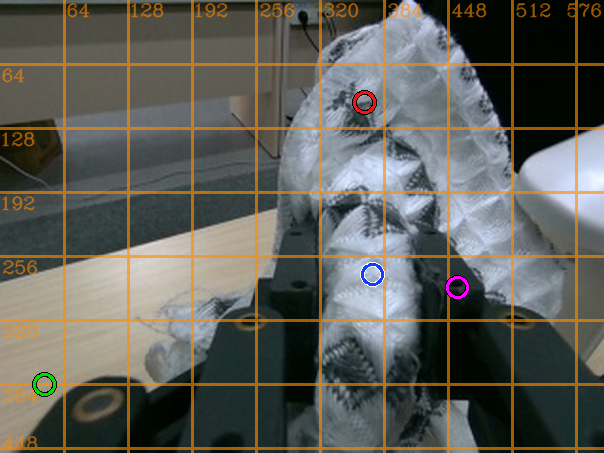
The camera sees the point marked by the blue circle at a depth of 8.2 cm.
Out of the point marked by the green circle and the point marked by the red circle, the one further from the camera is the point marked by the green circle.
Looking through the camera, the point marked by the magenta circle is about 7.4 cm away.
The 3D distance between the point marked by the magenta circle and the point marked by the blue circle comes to 1.7 cm.
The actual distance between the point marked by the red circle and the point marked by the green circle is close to 39.1 cm.
